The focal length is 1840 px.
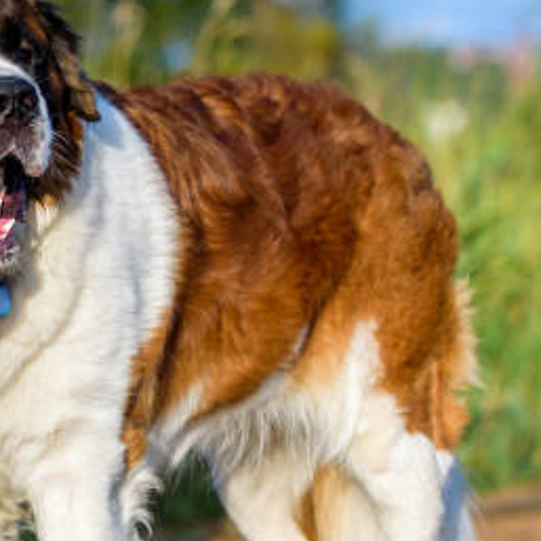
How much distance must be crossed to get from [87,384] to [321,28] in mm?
23291

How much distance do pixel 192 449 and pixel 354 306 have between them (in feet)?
1.82

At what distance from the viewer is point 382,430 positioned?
4.72 m

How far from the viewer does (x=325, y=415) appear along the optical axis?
186 inches

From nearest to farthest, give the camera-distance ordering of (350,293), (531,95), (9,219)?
(9,219), (350,293), (531,95)

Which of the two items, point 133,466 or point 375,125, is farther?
point 375,125

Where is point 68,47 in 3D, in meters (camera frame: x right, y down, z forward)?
(-0.44, -0.48, 4.03)

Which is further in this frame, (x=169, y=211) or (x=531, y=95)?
(x=531, y=95)

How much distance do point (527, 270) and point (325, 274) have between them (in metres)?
5.13

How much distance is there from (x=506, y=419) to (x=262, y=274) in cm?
505

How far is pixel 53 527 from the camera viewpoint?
385 centimetres

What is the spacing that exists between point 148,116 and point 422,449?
1127 millimetres

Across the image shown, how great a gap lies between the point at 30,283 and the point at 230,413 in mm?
877

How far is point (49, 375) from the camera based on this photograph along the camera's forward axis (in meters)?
3.87

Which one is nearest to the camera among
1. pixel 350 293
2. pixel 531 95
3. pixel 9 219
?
pixel 9 219

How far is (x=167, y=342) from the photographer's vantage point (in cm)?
423

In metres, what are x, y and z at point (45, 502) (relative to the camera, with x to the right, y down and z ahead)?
(-0.48, 0.49, 3.88)

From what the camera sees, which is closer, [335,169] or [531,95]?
[335,169]

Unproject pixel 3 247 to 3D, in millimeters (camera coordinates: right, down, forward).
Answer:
(-553, -48, 3811)

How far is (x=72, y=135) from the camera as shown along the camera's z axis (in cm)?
394

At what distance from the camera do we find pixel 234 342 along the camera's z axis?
4.46 meters

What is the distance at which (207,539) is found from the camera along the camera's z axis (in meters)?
8.11

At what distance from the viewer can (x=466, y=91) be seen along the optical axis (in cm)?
1070
